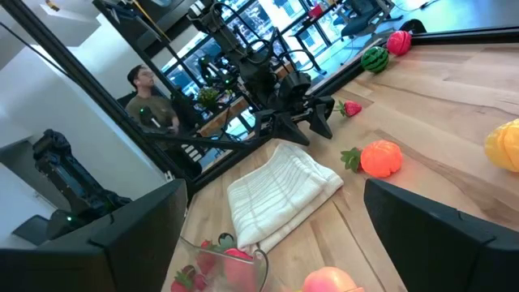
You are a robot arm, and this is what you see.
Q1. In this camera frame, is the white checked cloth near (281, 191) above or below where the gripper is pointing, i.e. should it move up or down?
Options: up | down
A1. down

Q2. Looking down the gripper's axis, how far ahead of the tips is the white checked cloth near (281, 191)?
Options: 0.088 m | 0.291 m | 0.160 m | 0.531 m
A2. 0.291 m

